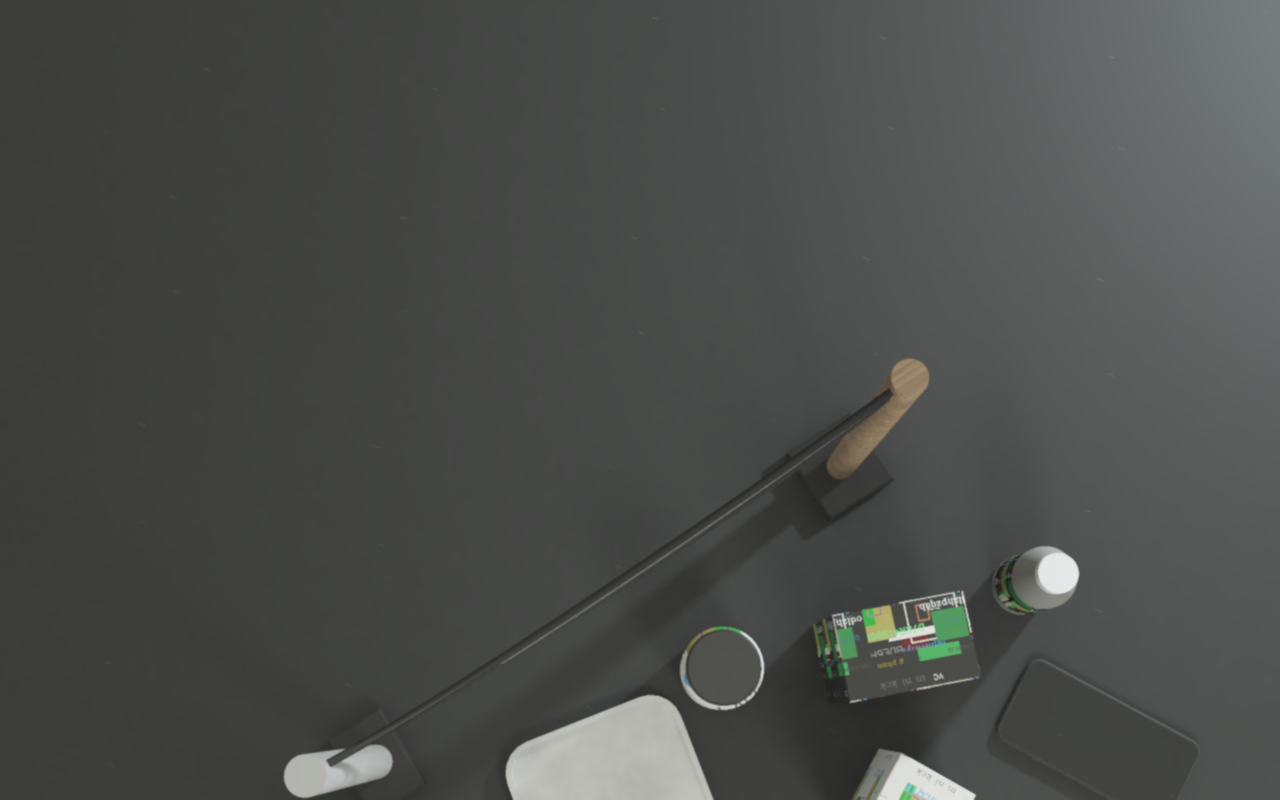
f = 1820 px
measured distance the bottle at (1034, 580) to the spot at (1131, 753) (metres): 0.20
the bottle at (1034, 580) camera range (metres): 1.38
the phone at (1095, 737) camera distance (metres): 1.48
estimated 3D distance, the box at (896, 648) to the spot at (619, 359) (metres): 0.36
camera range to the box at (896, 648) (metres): 1.34
